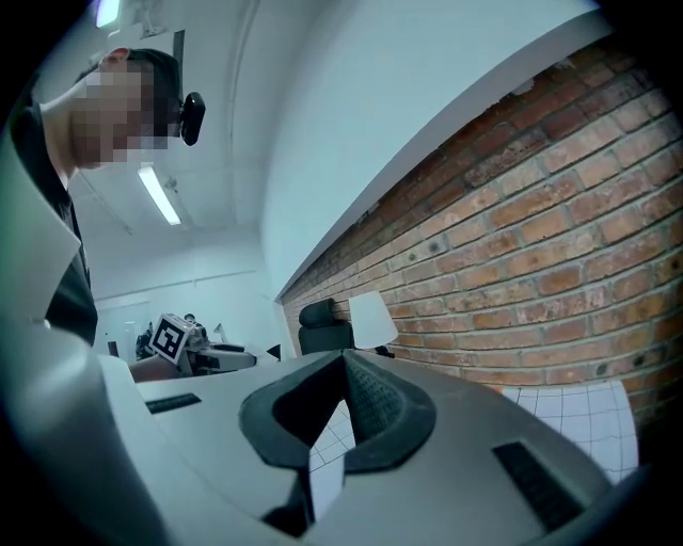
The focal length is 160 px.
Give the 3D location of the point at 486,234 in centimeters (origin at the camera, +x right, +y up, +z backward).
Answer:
(35.3, 9.6, -31.7)

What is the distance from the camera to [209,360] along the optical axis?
0.674ft

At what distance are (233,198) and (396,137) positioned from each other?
2.93 m

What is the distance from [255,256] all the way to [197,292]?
135.4 centimetres

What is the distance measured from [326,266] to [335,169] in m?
0.64

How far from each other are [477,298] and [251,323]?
11.055 ft

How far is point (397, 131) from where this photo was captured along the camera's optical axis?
313 millimetres

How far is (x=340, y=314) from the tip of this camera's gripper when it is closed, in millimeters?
934

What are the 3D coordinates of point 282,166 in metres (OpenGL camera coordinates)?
(-0.519, 0.899, -1.175)

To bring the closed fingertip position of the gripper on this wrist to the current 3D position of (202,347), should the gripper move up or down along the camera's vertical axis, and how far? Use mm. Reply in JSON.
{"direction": "down", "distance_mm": 82}

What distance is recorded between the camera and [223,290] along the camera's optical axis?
2.69 metres

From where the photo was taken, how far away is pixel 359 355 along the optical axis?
0.322 ft

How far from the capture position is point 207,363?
0.20 metres

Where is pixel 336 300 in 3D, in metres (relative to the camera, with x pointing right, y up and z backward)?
(-0.045, -0.180, -1.043)

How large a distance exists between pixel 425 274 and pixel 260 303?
317.5 cm

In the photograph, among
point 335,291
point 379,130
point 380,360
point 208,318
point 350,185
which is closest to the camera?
point 380,360

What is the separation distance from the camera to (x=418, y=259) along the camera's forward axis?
500 mm

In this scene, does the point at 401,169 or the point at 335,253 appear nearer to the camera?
the point at 401,169

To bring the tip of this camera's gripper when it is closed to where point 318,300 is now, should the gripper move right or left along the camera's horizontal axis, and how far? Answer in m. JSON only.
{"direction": "left", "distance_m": 0.199}

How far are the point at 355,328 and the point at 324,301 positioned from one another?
1.755 ft

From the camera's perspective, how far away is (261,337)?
281.5 centimetres

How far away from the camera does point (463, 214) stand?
0.36 meters

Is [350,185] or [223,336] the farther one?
[223,336]

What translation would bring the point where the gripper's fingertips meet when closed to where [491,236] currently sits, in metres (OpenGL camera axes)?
(0.367, 0.142, -0.200)

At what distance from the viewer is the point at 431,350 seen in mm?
494

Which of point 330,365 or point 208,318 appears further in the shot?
point 208,318

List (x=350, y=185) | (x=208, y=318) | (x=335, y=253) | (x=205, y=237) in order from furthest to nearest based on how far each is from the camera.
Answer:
(x=205, y=237), (x=208, y=318), (x=335, y=253), (x=350, y=185)
